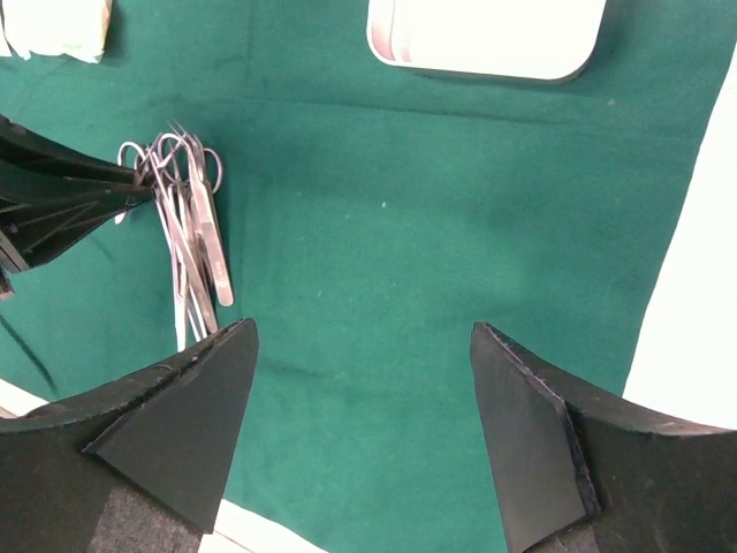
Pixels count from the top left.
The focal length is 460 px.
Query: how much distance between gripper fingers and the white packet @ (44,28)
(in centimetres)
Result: About 29.7 centimetres
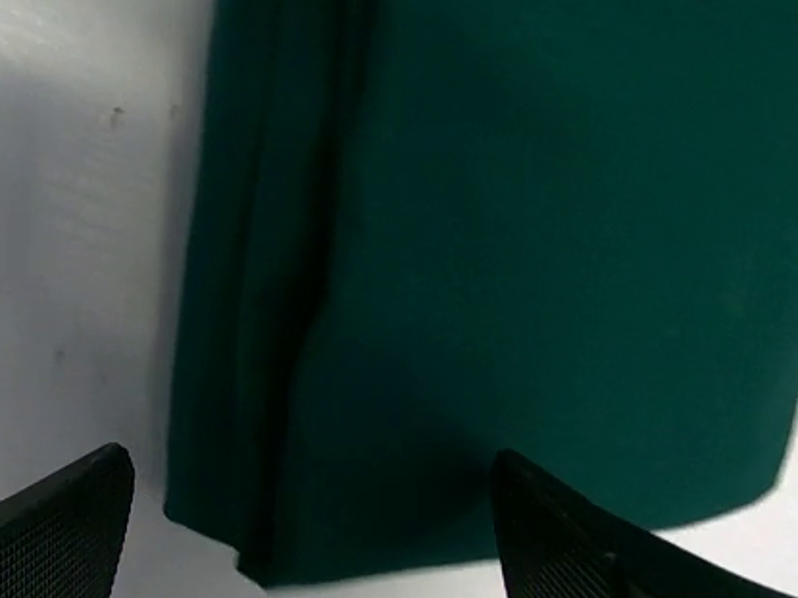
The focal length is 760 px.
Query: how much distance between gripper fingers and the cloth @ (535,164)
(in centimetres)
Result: About 7.3 centimetres
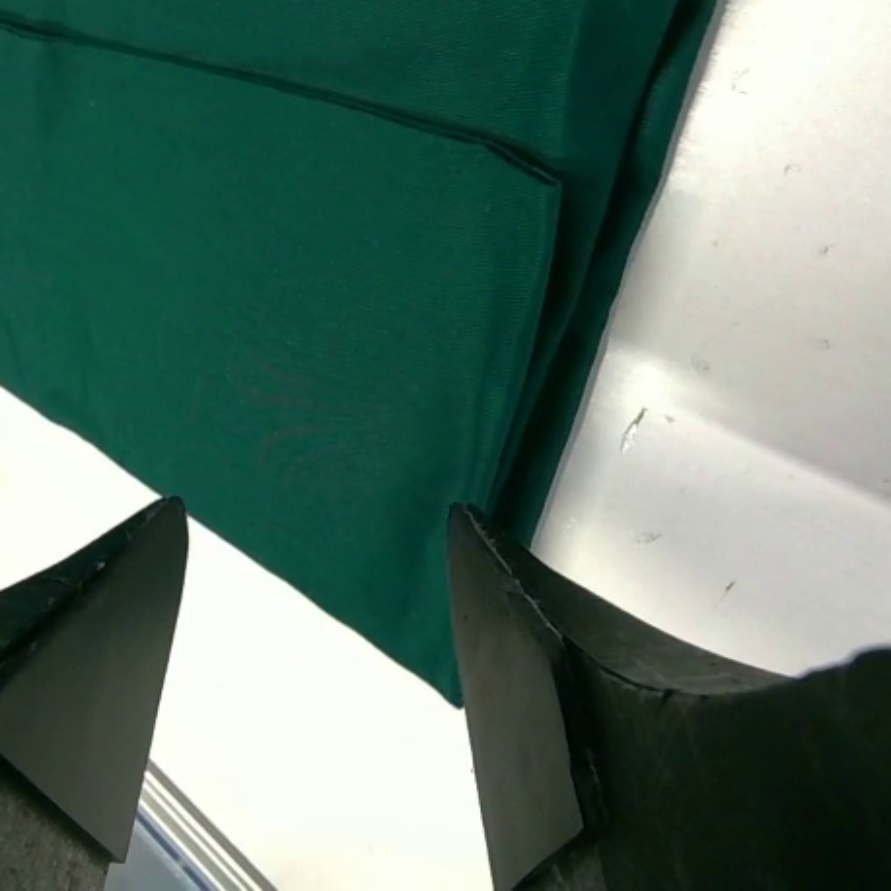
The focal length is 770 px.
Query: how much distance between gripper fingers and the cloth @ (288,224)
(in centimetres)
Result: About 9.7 centimetres
